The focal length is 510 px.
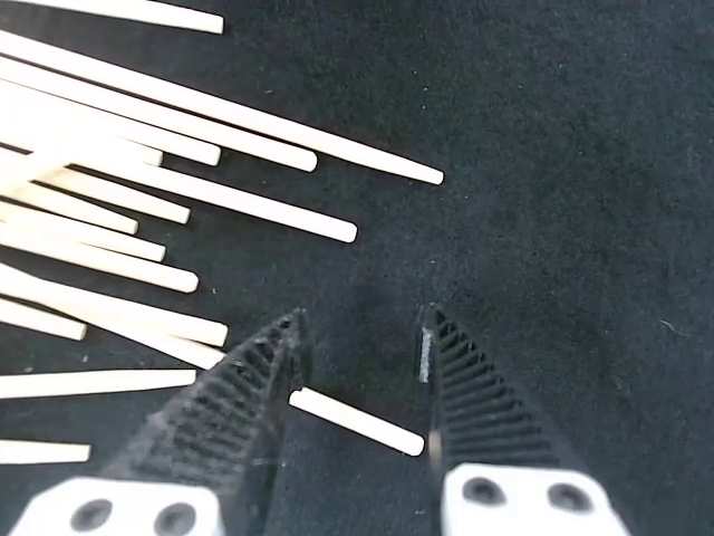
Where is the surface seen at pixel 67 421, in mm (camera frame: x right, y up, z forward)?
(-76, -43, 137)

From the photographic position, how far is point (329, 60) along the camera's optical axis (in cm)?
15.7

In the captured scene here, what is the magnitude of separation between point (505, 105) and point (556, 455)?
0.12 meters

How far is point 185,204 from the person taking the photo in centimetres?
14.7

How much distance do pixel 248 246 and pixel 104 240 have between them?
3.9 centimetres

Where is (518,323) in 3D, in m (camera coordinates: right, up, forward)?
(0.053, -0.020, 0.159)

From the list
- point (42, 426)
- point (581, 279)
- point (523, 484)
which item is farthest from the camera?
point (581, 279)

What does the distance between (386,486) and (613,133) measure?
0.14 m

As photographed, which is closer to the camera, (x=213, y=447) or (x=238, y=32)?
(x=213, y=447)

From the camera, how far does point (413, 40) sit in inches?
6.38

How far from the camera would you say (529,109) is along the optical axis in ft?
0.55

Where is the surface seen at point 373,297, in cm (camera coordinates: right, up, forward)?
(0.7, -1.1, 15.3)

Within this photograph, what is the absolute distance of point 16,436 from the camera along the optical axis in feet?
0.44

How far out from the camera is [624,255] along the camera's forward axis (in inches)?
6.58

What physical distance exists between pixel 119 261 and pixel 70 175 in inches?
1.09

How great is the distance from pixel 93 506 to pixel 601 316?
150 mm

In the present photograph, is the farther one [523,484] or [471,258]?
[471,258]

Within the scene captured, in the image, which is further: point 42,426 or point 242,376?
point 42,426

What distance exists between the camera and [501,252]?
160 mm

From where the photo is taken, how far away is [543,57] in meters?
0.17

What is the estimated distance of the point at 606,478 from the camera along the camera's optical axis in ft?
0.52

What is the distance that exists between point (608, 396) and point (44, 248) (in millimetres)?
174

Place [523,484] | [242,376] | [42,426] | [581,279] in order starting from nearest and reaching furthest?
[523,484]
[242,376]
[42,426]
[581,279]
